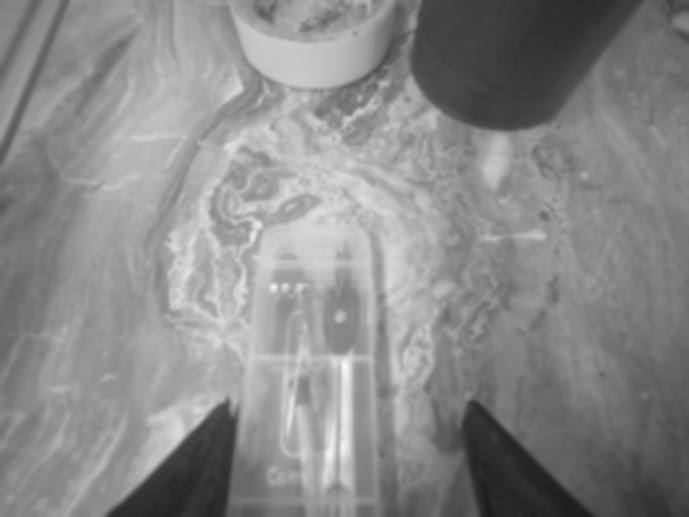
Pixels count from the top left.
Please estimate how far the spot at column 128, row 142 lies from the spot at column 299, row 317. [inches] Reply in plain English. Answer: Straight-line distance, the spot at column 128, row 142 to the spot at column 299, row 317: 4.8 inches.
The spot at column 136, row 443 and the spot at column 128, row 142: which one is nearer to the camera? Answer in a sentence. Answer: In the comparison between the spot at column 136, row 443 and the spot at column 128, row 142, the closer to the camera is the spot at column 136, row 443.
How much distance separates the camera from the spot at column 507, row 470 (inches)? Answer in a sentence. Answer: The distance between the camera and the spot at column 507, row 470 comes out to 2.8 inches.
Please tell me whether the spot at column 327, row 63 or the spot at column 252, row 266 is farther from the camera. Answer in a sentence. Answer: Between the spot at column 327, row 63 and the spot at column 252, row 266, the object deeper in the scene is the spot at column 327, row 63.
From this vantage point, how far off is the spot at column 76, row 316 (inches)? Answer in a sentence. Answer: Seen from the camera, the spot at column 76, row 316 lies at a depth of 4.5 inches.
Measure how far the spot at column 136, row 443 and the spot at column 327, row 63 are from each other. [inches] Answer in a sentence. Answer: Measured point to point, the spot at column 136, row 443 and the spot at column 327, row 63 are 6.7 inches apart.
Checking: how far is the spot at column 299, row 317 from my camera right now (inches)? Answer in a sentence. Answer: The picture puts the spot at column 299, row 317 at a depth of 4.4 inches.
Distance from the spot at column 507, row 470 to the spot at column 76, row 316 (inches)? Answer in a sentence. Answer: The estimated distance from the spot at column 507, row 470 to the spot at column 76, row 316 is 6.0 inches.
